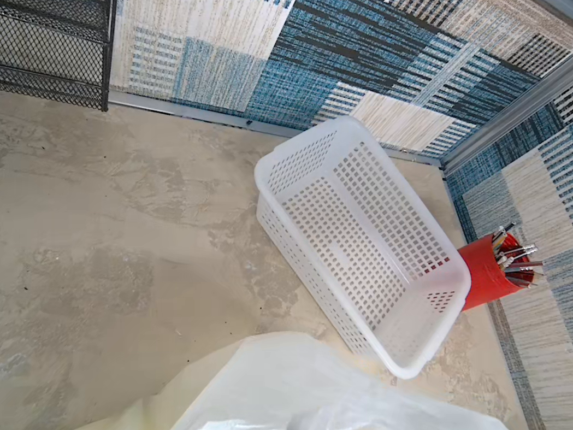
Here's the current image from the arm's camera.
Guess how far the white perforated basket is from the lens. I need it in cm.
68.8
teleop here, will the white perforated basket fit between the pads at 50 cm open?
yes
